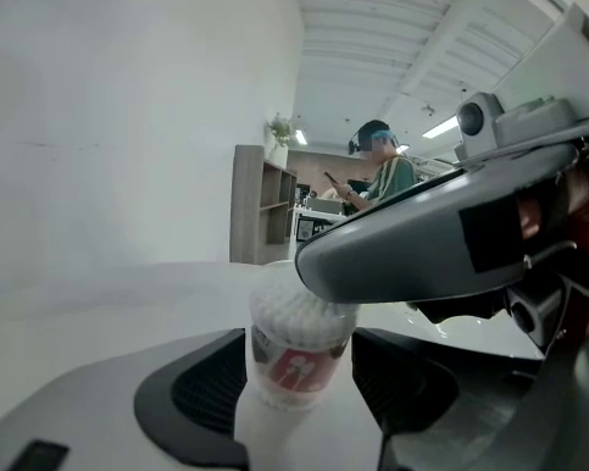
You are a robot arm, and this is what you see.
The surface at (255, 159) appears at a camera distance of 29.7 inches.
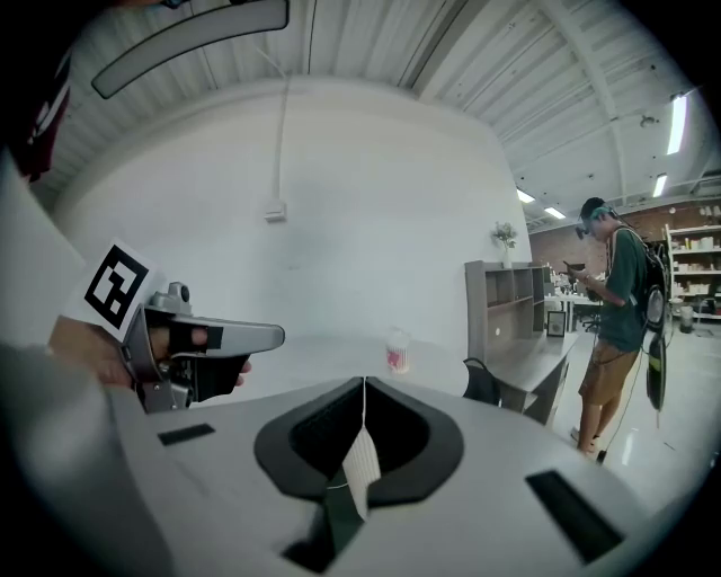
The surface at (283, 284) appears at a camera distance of 27.4 inches.
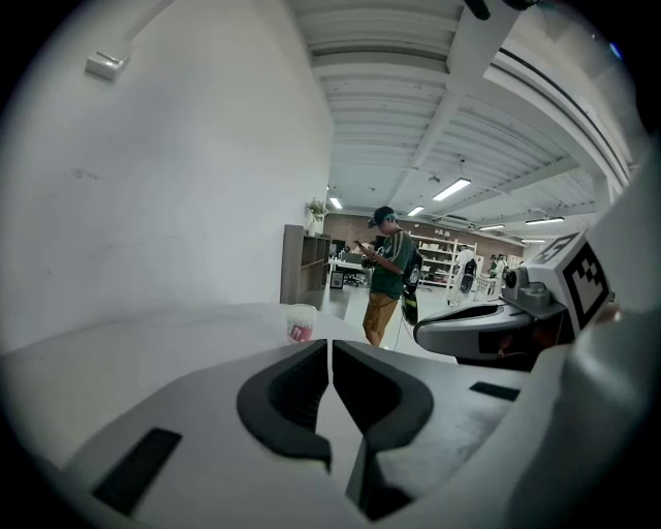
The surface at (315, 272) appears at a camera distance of 65.3 inches.
